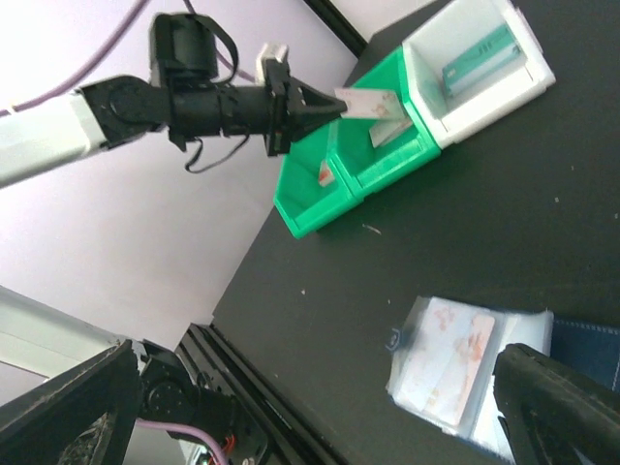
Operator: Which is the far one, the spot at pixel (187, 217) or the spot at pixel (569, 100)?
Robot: Probably the spot at pixel (187, 217).
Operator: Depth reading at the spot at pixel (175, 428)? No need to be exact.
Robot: Around 412 mm.
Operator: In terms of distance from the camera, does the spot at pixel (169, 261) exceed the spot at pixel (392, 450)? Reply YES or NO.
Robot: YES
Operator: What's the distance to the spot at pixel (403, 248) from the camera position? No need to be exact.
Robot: Around 419 mm.
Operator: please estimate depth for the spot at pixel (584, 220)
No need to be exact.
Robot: The camera is 285 mm from the spot at pixel (584, 220).
